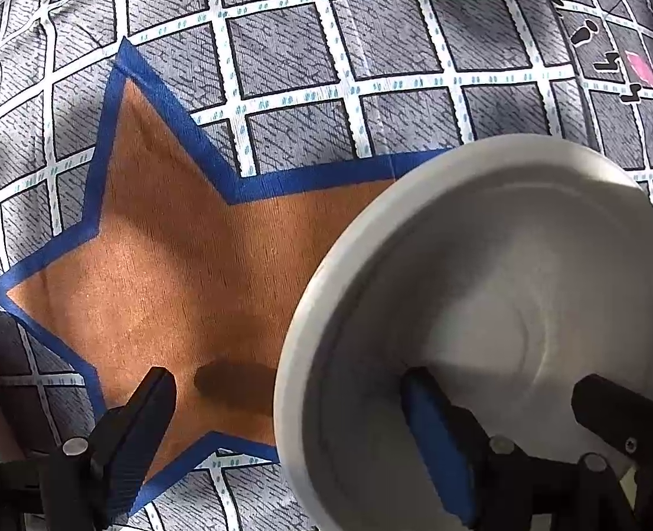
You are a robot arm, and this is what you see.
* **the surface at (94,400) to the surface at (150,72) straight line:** 13.9 cm
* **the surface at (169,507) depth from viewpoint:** 12.9 cm
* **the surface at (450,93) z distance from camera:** 11.9 cm
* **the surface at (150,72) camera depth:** 11.3 cm
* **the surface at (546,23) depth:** 11.3 cm
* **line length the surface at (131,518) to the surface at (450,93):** 23.9 cm
